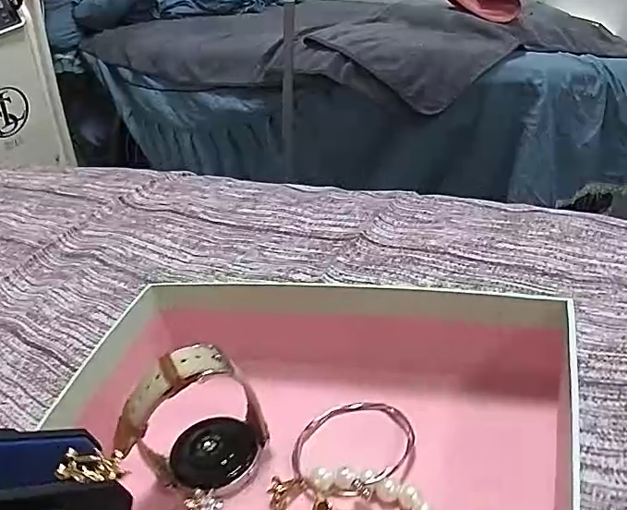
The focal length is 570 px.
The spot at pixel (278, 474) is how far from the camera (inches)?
~8.6 in
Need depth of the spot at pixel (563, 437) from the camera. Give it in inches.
~7.0 in
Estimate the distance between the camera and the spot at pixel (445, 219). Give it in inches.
~15.1 in
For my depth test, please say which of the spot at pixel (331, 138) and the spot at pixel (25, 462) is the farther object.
The spot at pixel (331, 138)
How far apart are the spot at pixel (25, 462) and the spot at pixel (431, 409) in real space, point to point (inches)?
~6.6 in
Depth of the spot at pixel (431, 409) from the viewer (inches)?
~9.2 in
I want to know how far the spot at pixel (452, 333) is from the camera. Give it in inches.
~9.2 in
